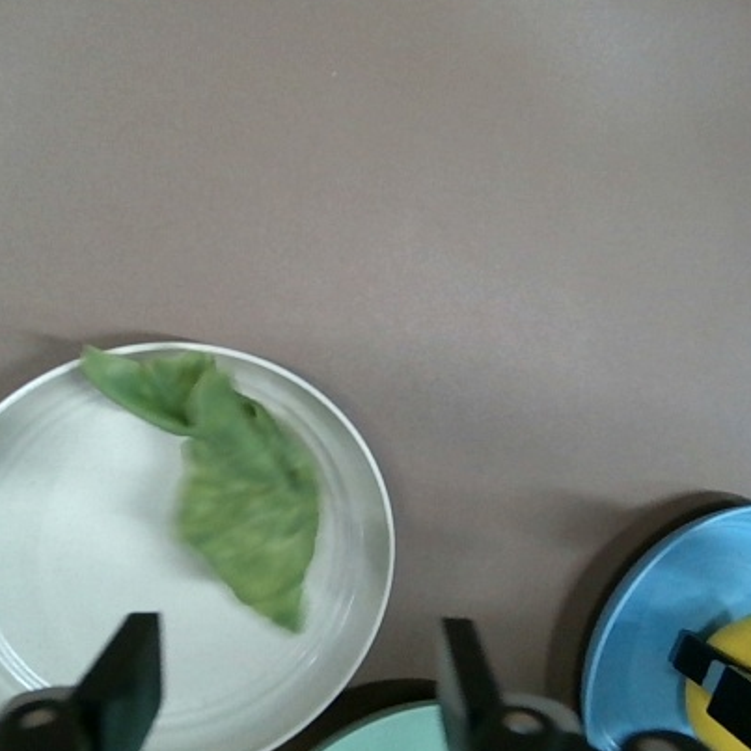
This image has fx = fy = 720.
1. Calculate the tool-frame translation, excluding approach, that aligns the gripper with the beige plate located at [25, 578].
left: 12.4 cm and down: 2.5 cm
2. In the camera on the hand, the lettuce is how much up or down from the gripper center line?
up: 1.1 cm
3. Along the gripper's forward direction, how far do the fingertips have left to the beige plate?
13.4 cm
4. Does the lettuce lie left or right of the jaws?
left
